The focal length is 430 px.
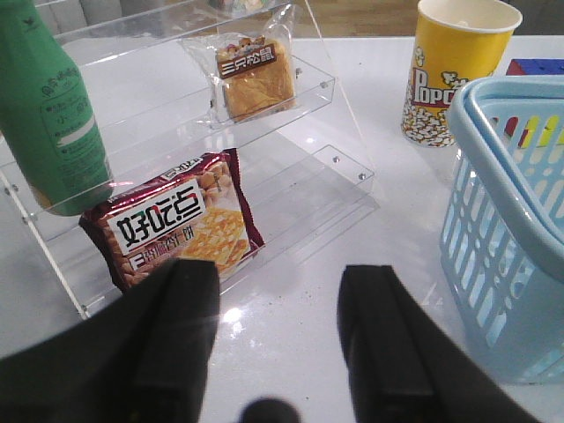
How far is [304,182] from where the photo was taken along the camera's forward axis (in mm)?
561

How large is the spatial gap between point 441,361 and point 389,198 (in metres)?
0.476

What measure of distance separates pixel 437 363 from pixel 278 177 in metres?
0.494

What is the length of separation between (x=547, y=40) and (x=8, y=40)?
0.931 meters

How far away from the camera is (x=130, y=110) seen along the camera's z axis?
67.5cm

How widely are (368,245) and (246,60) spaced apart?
9.39 inches

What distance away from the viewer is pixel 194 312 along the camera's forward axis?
92 mm

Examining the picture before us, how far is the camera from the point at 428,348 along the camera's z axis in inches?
3.20

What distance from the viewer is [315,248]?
0.478 metres

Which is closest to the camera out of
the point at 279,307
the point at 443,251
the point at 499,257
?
the point at 499,257

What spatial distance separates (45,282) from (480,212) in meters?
0.418

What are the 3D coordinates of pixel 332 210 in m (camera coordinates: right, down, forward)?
(0.061, 0.022, 0.524)

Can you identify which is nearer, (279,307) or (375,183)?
(279,307)

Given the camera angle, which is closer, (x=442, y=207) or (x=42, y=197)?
(x=42, y=197)

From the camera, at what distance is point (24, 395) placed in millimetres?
62

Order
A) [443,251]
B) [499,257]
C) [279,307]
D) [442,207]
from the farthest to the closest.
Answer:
1. [442,207]
2. [443,251]
3. [279,307]
4. [499,257]

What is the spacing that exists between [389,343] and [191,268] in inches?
2.11

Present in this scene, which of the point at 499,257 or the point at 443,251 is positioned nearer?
the point at 499,257

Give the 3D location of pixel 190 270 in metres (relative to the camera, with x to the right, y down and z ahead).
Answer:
(-0.023, 0.020, 0.111)

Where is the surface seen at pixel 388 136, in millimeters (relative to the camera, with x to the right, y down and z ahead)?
(155, -82, 637)

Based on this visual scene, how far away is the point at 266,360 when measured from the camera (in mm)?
383

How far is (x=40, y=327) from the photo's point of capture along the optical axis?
40.4 centimetres

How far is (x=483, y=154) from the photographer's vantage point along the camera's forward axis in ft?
1.014
